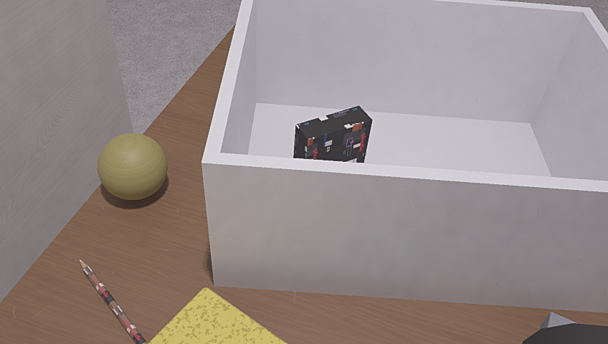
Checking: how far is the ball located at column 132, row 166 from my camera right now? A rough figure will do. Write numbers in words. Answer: five hundred forty-three millimetres
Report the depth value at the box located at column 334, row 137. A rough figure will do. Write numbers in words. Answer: five hundred ninety-two millimetres
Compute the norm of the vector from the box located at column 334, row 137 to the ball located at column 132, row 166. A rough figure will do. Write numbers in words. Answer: two hundred seventeen millimetres
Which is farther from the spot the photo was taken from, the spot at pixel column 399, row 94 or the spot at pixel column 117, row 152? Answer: the spot at pixel column 399, row 94
